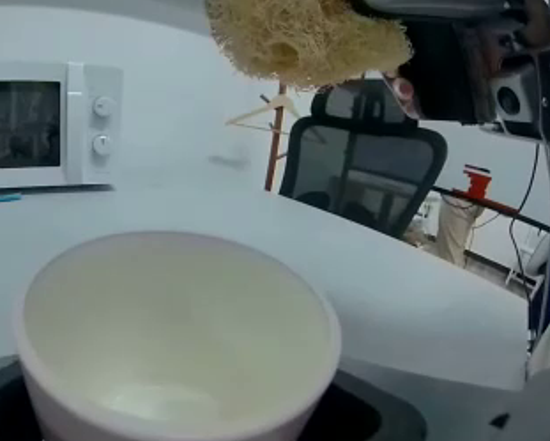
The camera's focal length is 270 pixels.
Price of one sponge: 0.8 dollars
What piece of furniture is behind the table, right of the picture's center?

A black mesh office chair

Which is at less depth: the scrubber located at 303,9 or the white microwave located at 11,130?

scrubber

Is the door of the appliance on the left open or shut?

The door is shut.

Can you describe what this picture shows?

A loofah-like scrubber is held above a white table, with a large pale bowl in front, a white microwave on the left and a black office chair behind.

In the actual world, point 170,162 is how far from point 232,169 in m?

0.337

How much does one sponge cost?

0.8 dollars

